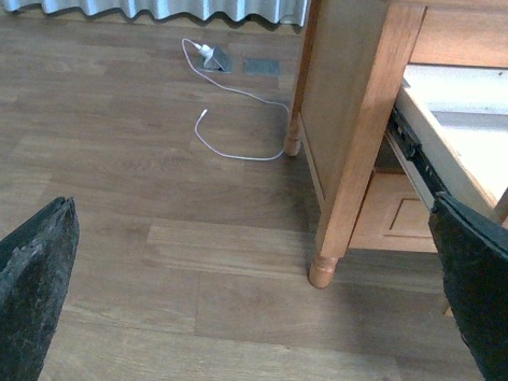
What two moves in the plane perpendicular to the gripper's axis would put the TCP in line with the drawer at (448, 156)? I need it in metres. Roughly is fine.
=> right 0.21, then down 0.15
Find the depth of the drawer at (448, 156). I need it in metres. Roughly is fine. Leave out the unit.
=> 0.39
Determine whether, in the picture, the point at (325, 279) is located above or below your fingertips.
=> below
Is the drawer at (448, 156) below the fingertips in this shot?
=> no
